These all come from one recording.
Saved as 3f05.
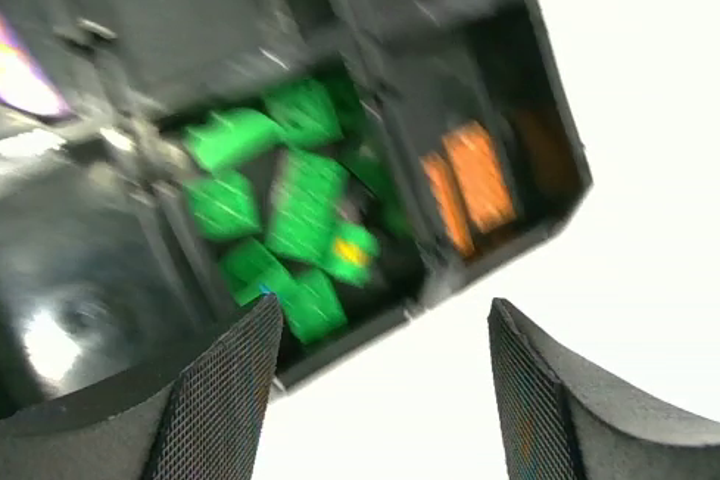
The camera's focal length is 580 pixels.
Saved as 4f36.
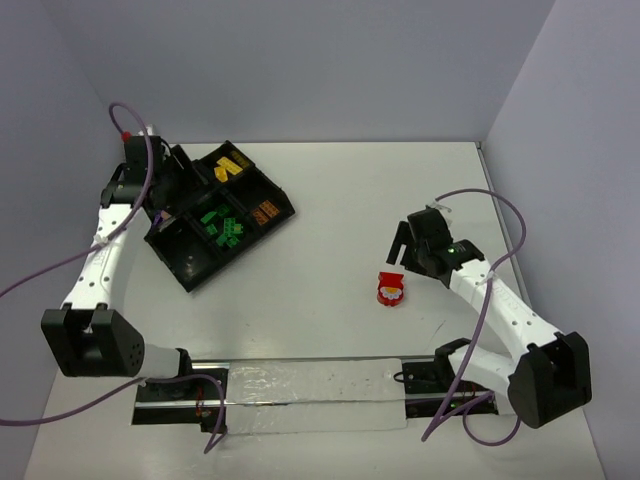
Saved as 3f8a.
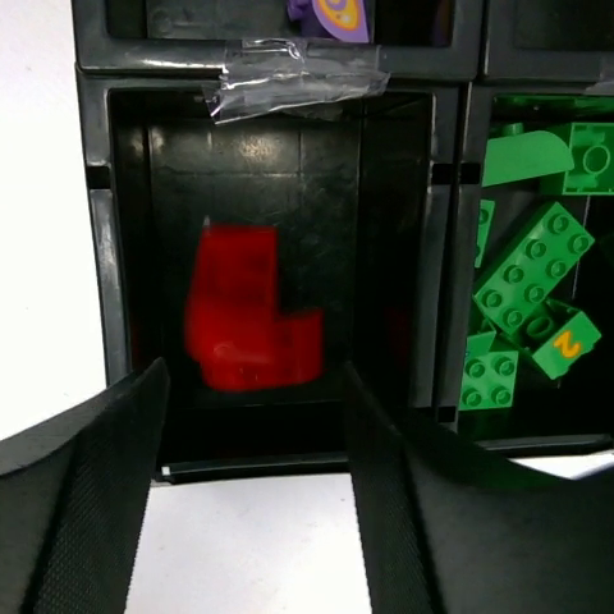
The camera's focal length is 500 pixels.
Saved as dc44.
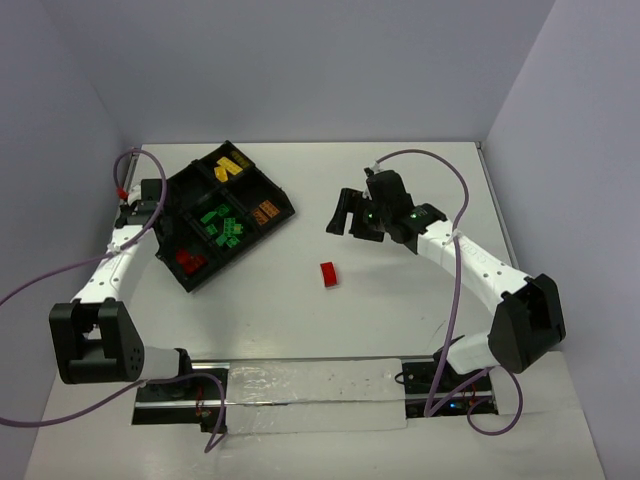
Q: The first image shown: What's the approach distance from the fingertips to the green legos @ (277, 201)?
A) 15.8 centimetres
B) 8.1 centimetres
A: A
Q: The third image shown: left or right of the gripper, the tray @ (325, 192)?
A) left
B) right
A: B
